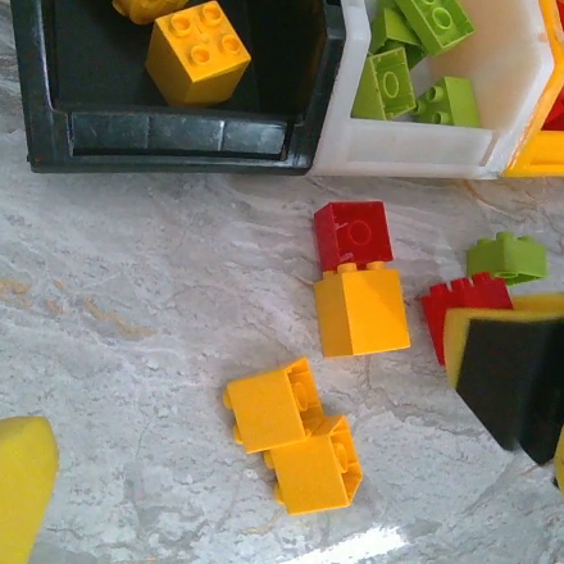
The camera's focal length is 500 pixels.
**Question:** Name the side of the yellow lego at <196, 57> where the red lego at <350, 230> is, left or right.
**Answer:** right

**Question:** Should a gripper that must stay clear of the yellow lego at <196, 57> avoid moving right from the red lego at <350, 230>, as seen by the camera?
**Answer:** no

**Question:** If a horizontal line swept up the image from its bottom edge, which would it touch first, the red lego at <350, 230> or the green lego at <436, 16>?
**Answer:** the red lego

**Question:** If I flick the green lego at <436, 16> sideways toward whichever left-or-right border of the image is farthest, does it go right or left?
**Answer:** left

